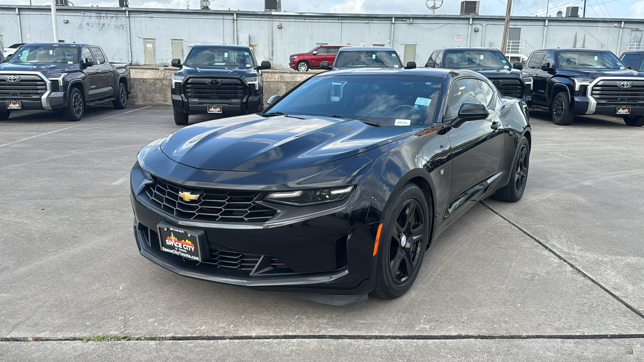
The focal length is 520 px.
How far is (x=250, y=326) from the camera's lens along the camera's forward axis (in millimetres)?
2957

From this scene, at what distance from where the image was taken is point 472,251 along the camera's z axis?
4145 mm

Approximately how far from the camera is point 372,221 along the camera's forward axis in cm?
287

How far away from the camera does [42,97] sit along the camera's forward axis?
37.0ft

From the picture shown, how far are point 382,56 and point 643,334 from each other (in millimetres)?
11089

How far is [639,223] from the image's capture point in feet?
16.3

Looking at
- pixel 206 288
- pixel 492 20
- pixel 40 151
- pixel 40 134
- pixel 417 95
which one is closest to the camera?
pixel 206 288

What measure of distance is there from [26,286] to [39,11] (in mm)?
38962

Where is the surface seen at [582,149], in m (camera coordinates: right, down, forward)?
(4.67, -0.57, 9.26)

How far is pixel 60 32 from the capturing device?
3641 cm

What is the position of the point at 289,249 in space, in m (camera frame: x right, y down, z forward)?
(-0.18, 0.37, 2.81)

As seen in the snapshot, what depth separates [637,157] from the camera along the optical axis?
336 inches

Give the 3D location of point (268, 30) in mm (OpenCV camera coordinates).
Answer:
(-3808, -10683, 36625)

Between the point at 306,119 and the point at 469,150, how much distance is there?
4.55 feet

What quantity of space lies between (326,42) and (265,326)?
1393 inches

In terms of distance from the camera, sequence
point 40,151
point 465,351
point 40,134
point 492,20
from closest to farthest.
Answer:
point 465,351 → point 40,151 → point 40,134 → point 492,20

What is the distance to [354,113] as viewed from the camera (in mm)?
4098

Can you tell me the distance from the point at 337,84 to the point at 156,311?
8.09 feet

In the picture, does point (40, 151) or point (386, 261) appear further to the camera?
point (40, 151)

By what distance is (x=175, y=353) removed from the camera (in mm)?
2668

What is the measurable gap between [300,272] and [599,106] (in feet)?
36.8

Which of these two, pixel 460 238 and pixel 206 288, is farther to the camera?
pixel 460 238

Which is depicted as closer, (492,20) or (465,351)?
(465,351)
